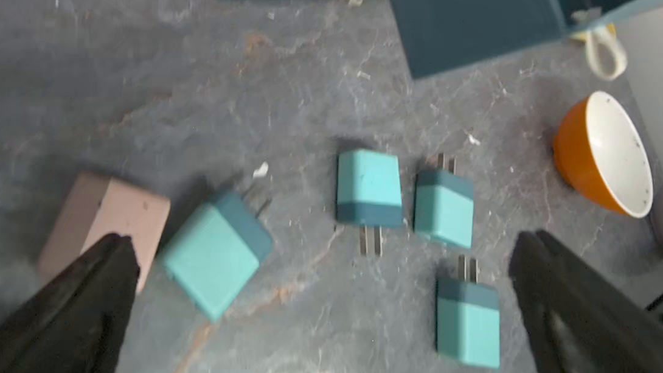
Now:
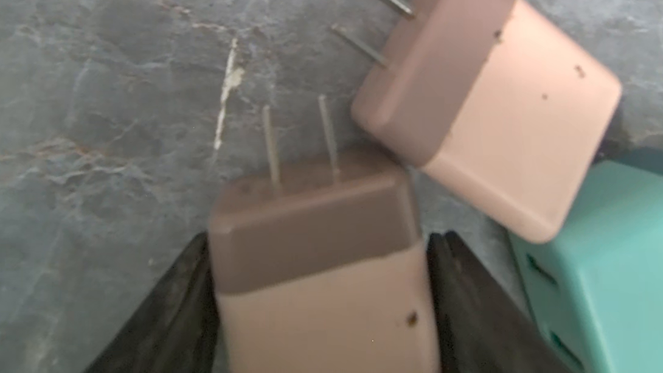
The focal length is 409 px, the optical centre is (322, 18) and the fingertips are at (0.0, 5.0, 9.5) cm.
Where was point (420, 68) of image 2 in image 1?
[58, 238]
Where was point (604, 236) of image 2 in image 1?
[181, 247]
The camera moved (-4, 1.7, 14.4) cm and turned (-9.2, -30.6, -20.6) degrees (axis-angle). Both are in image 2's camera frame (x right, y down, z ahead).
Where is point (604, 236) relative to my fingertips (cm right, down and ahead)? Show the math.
Match in image 1: (181, 247)
Lens distortion: small
Corrected for the turn = (181, 247) rotated by (9.2, 30.6, 20.6) degrees = (352, 137)
Shift in x = 352 - 604 = -252 px
Pixels from centre = 352 - 322 = 30 px
Depth = (focal length * move right - pixels from centre * move ahead) / shift = (409 * (-4) - 30 * 14.4) / (-252) = (-1636 - 432) / (-252) = -2068 / (-252) = 8.2 cm
Right of the camera: about 5.7 cm
Down from the camera: about 4.1 cm
From the fingertips = (right, down, depth) - fingertips = (5.7, 4.1, 8.2) - (0.0, 5.0, 9.5) = (5.7, -0.9, -1.3) cm
If I closed now, would that point be between the fingertips? no
